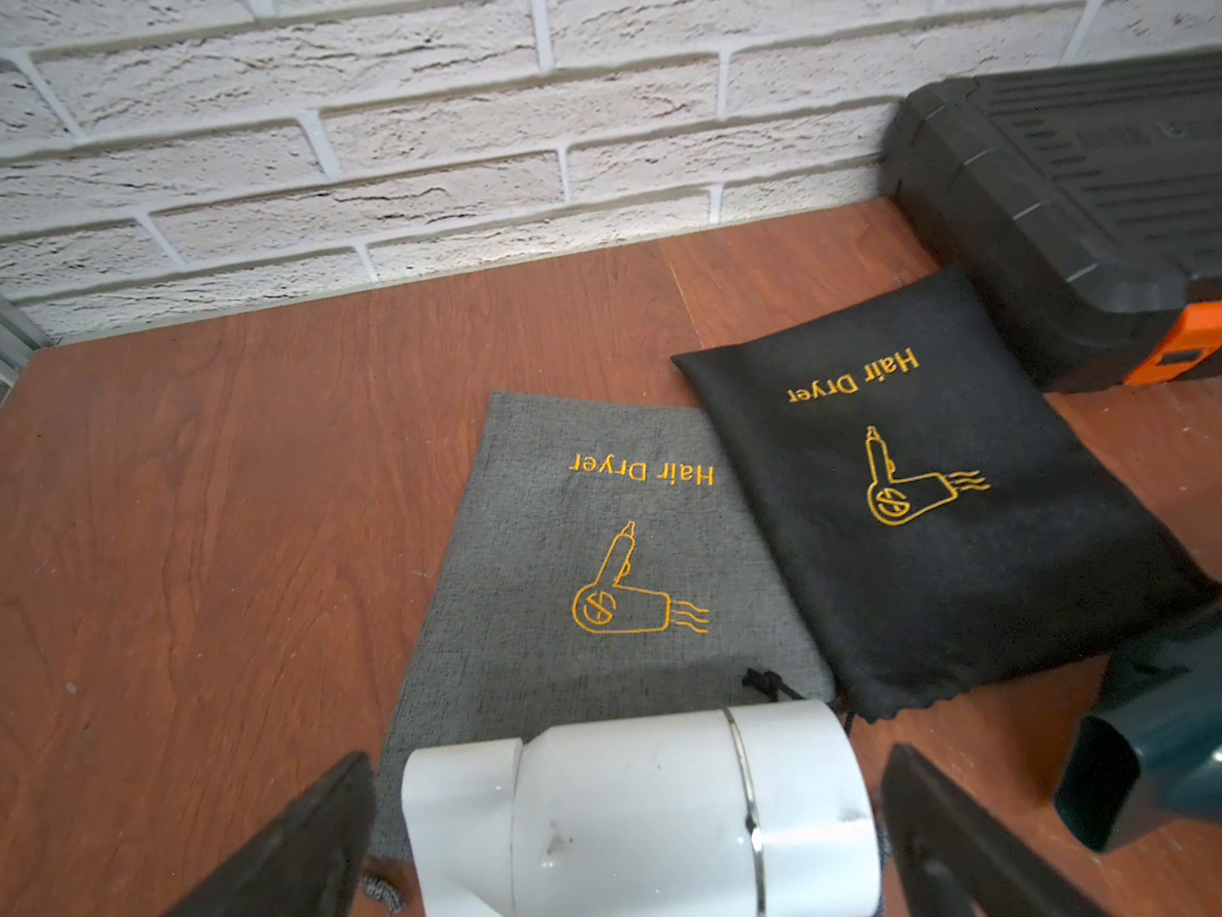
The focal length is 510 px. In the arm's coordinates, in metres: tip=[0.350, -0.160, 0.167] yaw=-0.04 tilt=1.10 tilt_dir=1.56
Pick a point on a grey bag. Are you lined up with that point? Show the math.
Grey bag: pixel (586, 557)
Where the gripper would land if lowered straight down: (647, 811)
Error right in the picture ~ -0.035 m
Error up in the picture ~ 0.120 m
Picture right, in the arm's axes = (cos(yaw), sin(yaw)) = (cos(-0.04), sin(-0.04)) = (0.999, -0.040)
Picture up, in the arm's axes = (-sin(yaw), cos(yaw)) = (0.040, 0.999)
Move = error right * picture right + error up * picture up = -0.035 * (0.999, -0.040) + 0.120 * (0.040, 0.999) = (-0.030, 0.121) m
New position = tip + move = (0.350, -0.160) + (-0.030, 0.121) = (0.320, -0.039) m
Distance to move = sqrt((-0.030)**2 + 0.121**2) = 0.125 m
Lined up (within 0.02 m)? 0.125 >= 0.02, so no
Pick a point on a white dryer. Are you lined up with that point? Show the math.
White dryer: pixel (664, 810)
Where the gripper would land if lowered straight down: (647, 811)
Error right in the picture ~ 0.006 m
Error up in the picture ~ 0.000 m
Picture right, in the arm's axes = (cos(yaw), sin(yaw)) = (cos(-0.04), sin(-0.04)) = (0.999, -0.040)
Picture up, in the arm's axes = (-sin(yaw), cos(yaw)) = (0.040, 0.999)
Move = error right * picture right + error up * picture up = 0.006 * (0.999, -0.040) + 0.000 * (0.040, 0.999) = (0.006, 0.000) m
New position = tip + move = (0.350, -0.160) + (0.006, 0.000) = (0.356, -0.160) m
Distance to move = sqrt(0.006**2 + 0.000**2) = 0.006 m
Lined up (within 0.02 m)? 0.006 < 0.02, so yes
